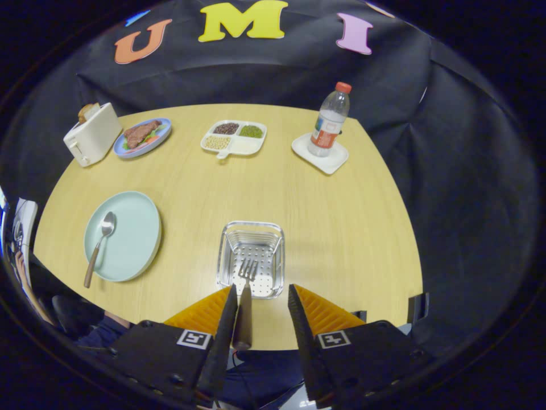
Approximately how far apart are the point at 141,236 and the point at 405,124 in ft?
3.74

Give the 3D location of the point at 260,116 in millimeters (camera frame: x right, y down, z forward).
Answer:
(-42, -349, 562)

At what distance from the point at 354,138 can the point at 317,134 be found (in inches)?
9.63

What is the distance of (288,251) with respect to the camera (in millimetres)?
308

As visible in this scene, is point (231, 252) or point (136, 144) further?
point (136, 144)

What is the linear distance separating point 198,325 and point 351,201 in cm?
39.7

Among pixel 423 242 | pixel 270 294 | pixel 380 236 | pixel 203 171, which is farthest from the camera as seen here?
pixel 423 242

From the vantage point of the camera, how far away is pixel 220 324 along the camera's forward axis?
0.08m

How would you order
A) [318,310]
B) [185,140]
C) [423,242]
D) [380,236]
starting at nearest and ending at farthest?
[318,310], [380,236], [185,140], [423,242]

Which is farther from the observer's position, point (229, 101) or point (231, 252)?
point (229, 101)

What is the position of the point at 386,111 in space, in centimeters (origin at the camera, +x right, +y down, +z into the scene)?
(55.5, -52.3, 64.8)

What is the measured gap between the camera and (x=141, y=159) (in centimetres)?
40.8

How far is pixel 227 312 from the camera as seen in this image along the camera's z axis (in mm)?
92

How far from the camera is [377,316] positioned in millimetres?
236

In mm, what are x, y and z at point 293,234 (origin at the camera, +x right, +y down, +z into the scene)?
(38, 61, 330)

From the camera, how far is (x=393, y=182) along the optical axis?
448 mm

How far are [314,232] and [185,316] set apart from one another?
28.9cm

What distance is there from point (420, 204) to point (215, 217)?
2.972ft

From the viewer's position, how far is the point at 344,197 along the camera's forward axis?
0.39 metres

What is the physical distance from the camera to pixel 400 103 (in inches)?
22.60

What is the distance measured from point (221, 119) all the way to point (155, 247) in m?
0.50

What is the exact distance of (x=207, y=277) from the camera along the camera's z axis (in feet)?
0.87

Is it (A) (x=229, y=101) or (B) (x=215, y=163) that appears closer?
(B) (x=215, y=163)
